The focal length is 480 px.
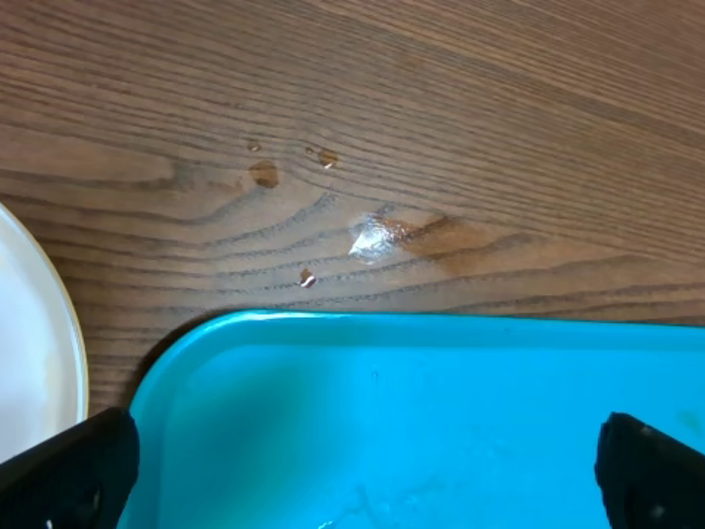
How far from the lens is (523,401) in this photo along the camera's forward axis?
0.815 ft

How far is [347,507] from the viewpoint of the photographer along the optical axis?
0.213 m

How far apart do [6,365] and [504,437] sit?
0.719 feet

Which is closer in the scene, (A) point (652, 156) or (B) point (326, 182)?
(B) point (326, 182)

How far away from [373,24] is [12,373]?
0.716ft

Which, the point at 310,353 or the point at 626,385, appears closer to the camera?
the point at 310,353

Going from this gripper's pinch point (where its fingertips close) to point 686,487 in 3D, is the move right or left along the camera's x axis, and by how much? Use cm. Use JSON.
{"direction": "right", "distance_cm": 4.7}

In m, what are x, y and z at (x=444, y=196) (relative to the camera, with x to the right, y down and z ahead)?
(0.048, -0.035, 0.246)

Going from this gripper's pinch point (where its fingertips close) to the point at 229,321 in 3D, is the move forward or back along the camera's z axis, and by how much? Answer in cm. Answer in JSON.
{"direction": "forward", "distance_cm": 9.5}

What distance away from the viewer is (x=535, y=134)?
0.270 meters

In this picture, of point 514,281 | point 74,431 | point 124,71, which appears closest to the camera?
point 74,431

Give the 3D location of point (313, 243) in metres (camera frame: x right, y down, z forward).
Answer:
(-0.018, -0.010, 0.221)

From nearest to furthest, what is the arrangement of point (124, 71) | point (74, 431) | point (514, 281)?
1. point (74, 431)
2. point (124, 71)
3. point (514, 281)

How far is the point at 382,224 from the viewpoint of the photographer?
0.766ft

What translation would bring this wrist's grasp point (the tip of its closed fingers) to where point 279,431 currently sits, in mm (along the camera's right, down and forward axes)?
(-33, 38, 110)

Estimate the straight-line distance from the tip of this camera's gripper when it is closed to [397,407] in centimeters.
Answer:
13.5

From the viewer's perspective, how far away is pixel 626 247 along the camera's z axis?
28.6 cm

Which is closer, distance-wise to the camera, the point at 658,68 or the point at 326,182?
the point at 326,182

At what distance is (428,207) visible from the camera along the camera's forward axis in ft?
0.796

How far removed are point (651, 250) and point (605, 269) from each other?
4.2 cm

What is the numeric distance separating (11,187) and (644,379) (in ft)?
1.094

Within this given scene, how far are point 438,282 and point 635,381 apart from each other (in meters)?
0.142

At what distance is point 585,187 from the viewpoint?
10.97 inches

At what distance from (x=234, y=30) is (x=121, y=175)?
84mm

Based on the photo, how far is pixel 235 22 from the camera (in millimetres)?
218

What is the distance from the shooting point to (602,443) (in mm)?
93

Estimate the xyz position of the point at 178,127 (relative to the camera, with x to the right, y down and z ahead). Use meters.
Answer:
(-0.074, -0.059, 0.206)
